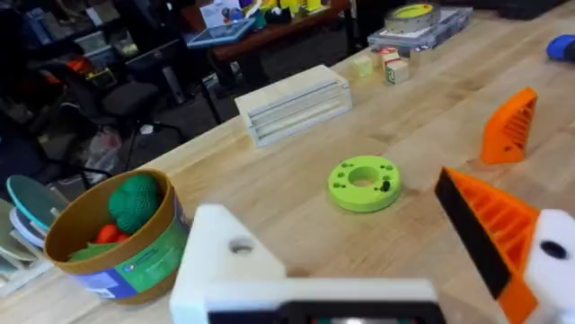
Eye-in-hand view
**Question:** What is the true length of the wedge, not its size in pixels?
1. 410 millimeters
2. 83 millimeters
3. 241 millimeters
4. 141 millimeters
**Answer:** 2. 83 millimeters

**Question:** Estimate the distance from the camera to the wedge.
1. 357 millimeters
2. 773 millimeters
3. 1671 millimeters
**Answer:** 1. 357 millimeters

